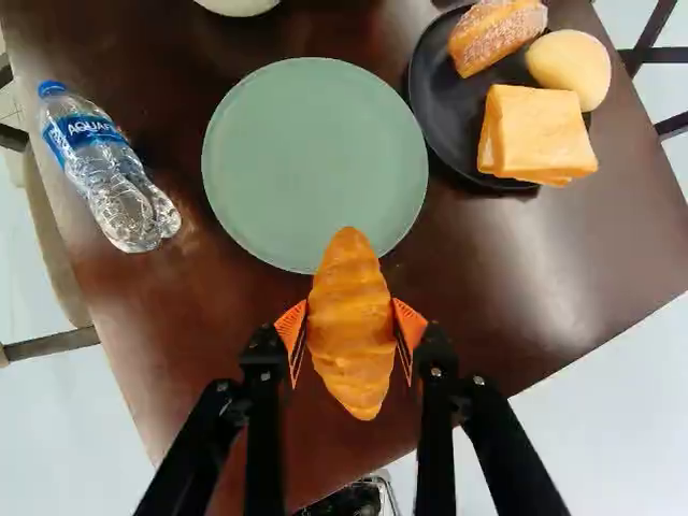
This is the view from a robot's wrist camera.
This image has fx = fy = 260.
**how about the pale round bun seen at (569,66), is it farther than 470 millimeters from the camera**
No.

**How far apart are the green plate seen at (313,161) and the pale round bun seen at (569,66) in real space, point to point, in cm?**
About 32.5 centimeters.

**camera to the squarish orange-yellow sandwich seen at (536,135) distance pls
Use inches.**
About 11.4 inches.

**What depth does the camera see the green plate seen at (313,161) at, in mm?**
About 305 millimeters.

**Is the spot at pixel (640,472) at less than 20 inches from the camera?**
No.

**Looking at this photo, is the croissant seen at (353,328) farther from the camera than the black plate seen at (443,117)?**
No.

